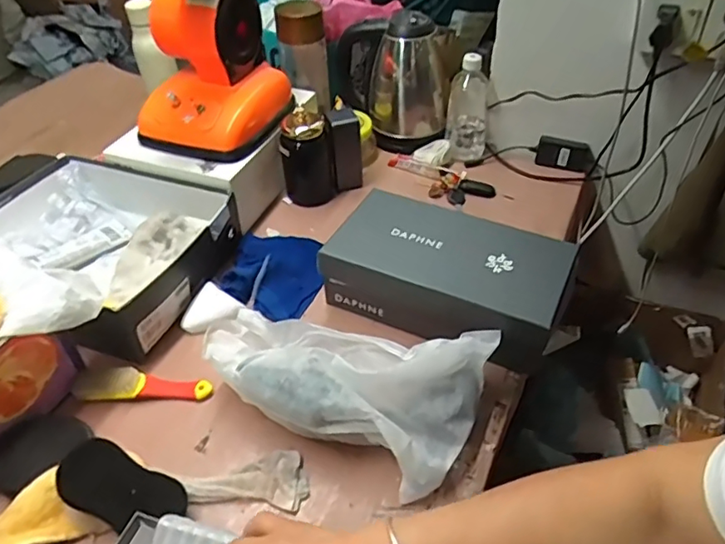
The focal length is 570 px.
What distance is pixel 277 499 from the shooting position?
59.1cm

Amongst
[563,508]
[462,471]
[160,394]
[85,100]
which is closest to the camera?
[563,508]

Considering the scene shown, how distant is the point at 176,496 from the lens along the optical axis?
57.6 centimetres

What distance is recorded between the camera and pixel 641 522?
35.8 cm

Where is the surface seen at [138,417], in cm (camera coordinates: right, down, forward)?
(-25.7, 16.8, 66.6)

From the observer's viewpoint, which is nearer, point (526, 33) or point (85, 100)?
point (526, 33)

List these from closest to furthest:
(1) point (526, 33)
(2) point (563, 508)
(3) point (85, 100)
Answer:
(2) point (563, 508) < (1) point (526, 33) < (3) point (85, 100)

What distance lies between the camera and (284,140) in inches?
34.51

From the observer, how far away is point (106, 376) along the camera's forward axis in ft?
2.26

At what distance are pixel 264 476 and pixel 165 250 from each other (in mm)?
375

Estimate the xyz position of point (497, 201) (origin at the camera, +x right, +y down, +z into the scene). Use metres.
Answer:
(0.231, -0.120, 0.968)

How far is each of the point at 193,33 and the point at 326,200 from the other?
1.052ft

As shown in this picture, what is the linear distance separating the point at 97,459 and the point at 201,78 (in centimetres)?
55.6

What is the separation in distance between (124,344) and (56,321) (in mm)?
141

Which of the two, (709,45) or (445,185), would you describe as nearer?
(709,45)

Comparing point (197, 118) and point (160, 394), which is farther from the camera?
point (197, 118)

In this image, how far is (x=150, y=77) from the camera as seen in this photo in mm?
1078

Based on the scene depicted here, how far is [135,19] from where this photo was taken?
1000 mm

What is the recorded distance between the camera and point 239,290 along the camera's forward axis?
30.75 inches

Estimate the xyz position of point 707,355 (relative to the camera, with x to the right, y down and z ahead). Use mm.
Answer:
(707, 171, 1142)

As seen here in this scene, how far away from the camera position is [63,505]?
1.884 feet

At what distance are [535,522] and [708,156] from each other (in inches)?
31.72

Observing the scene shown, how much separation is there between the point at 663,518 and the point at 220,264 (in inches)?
26.17
